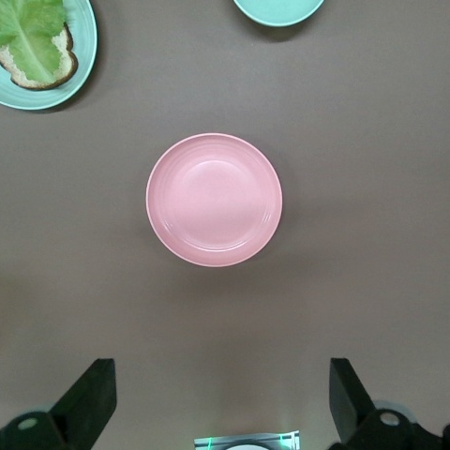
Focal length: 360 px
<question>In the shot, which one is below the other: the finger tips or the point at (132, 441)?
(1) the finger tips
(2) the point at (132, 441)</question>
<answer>(2)</answer>
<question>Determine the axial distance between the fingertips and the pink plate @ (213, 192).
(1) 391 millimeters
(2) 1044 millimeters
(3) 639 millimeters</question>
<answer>(1)</answer>
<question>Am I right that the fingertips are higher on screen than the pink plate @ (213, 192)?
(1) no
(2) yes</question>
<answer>(1)</answer>
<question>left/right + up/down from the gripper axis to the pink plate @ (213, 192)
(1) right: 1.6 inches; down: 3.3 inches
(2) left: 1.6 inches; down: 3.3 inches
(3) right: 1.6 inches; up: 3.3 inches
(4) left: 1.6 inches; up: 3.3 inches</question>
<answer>(4)</answer>
